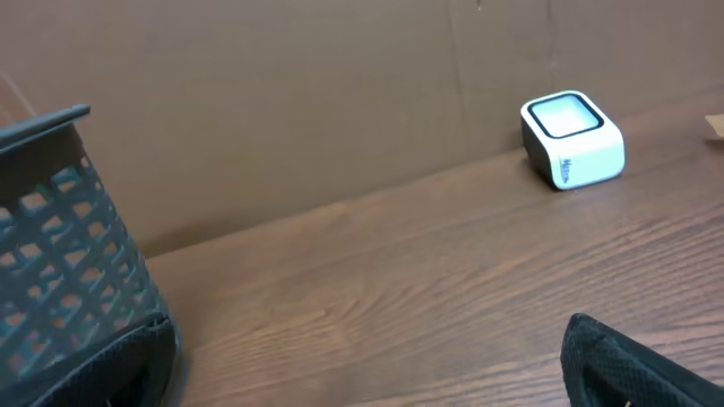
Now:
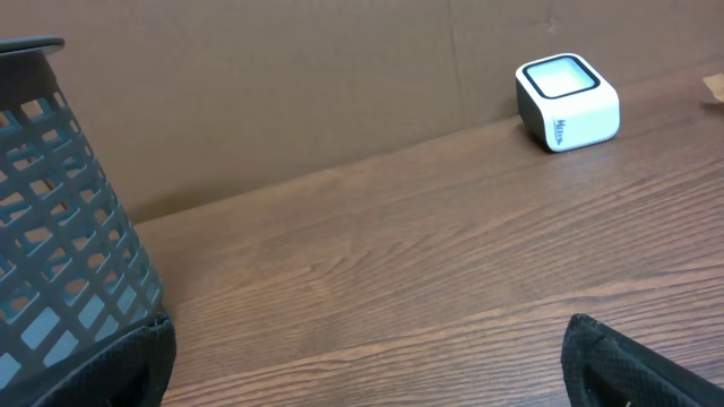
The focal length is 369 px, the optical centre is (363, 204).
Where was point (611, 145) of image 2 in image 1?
[616, 183]
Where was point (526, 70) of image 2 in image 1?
[531, 108]
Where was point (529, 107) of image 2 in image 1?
[535, 145]
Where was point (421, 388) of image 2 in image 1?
out of view
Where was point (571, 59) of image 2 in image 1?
[575, 97]
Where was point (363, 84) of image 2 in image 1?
[371, 120]
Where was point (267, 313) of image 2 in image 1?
[284, 361]
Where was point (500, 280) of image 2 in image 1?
[514, 330]
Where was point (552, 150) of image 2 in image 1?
[559, 189]
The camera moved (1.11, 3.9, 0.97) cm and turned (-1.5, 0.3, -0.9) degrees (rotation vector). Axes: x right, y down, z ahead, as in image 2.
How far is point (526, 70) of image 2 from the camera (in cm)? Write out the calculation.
Match in image 1: (531, 108)
Lens distortion: small
With the camera's turn undone = (531, 108) rotated by (1.5, -0.3, 0.9) degrees = (531, 101)
Parallax in y = 101 − 70 = 31 px
Pixels from centre = 101 − 204 = -103 px
Depth = (focal length × move down − pixels from centre × move ahead) / parallax = (369 × 3.9 − (-103) × 0.97) / 31 = (1439.1 − (-99.91)) / 31 = 1539.01 / 31 = 49.6 cm
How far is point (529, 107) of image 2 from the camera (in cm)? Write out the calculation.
Match in image 1: (535, 145)
Lens distortion: small
With the camera's turn undone = (535, 145) rotated by (1.5, -0.3, 0.9) degrees = (534, 138)
Parallax in y = 138 − 107 = 31 px
Pixels from centre = 138 − 204 = -66 px
Depth = (focal length × move down − pixels from centre × move ahead) / parallax = (369 × 3.9 − (-66) × 0.97) / 31 = (1439.1 − (-64.02)) / 31 = 1503.12 / 31 = 48.5 cm
